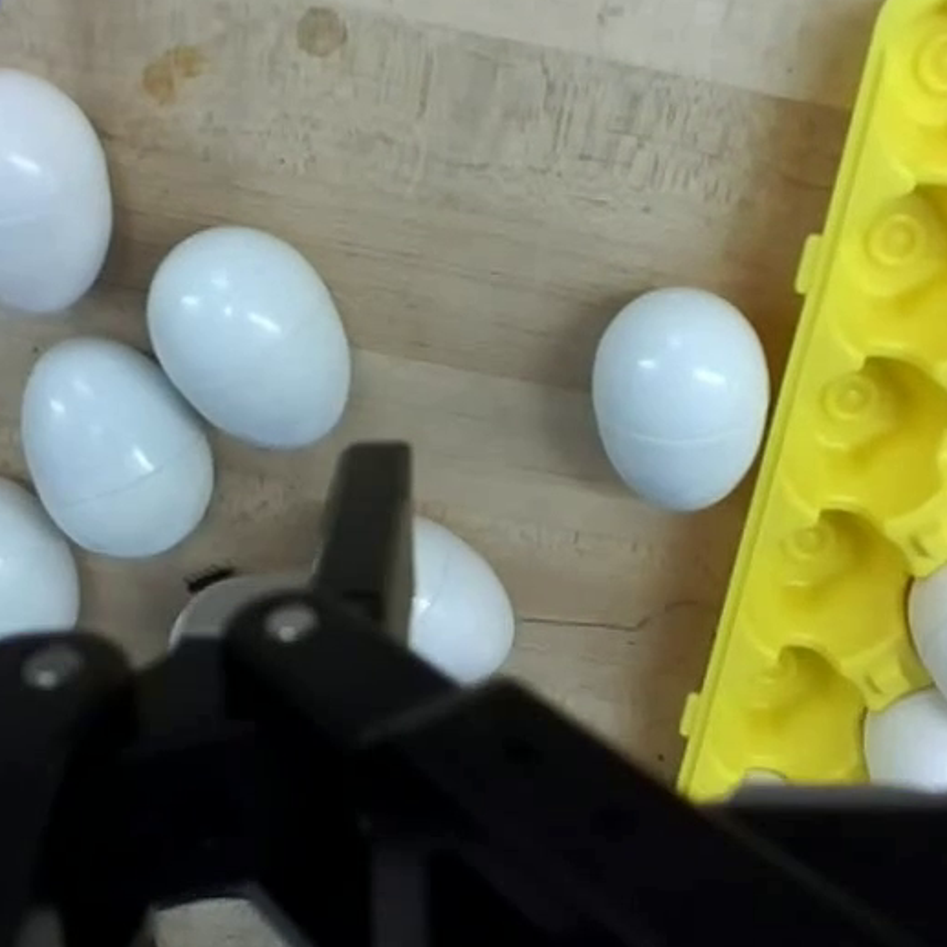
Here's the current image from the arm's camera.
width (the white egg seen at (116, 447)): 6.0 cm.
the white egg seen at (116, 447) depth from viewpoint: 34.2 cm.
